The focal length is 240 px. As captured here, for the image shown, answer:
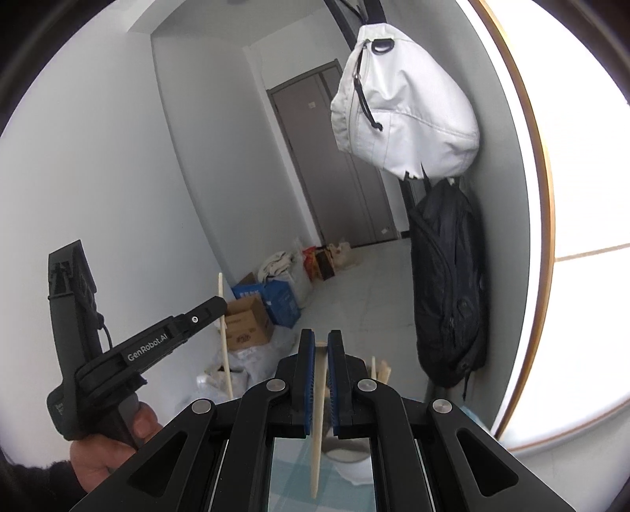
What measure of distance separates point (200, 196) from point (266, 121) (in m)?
1.397

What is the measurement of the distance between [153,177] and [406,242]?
2.174m

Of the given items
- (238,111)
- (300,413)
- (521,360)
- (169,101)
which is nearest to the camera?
(300,413)

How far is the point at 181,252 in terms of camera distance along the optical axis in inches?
45.72

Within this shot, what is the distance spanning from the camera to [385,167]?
1.174 feet

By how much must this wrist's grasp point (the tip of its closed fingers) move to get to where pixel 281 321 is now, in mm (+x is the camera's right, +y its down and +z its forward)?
(-251, 270, 1333)

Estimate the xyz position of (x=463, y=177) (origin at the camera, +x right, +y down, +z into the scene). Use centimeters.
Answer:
(27.4, -18.4, 38.8)

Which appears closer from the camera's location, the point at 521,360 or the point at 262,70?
the point at 521,360

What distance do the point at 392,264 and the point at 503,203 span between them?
172.6cm

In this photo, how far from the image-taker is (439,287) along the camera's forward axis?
385mm

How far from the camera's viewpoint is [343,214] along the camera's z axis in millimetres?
2569

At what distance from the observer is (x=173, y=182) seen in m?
1.137

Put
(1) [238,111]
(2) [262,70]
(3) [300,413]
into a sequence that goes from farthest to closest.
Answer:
(2) [262,70] > (1) [238,111] > (3) [300,413]

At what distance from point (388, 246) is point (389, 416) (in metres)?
2.379

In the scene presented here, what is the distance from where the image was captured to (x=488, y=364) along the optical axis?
0.420 metres

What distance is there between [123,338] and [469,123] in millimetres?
1301

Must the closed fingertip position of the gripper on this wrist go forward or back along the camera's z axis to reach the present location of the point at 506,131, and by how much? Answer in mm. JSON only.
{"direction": "forward", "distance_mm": 35}

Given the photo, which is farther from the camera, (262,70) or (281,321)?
(262,70)

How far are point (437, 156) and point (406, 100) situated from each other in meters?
0.095

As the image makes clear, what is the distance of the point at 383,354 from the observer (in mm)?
1077

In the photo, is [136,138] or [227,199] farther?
[227,199]

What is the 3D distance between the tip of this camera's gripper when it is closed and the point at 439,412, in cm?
7.8

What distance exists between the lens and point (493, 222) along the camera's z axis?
301 mm

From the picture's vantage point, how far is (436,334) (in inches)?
17.35

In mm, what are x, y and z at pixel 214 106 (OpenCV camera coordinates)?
(-866, -1323, 1468)

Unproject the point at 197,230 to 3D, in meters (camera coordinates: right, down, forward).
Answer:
(-0.735, -0.244, 1.278)

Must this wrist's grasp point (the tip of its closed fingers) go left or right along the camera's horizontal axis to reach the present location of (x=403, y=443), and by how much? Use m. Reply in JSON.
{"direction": "right", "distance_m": 0.021}
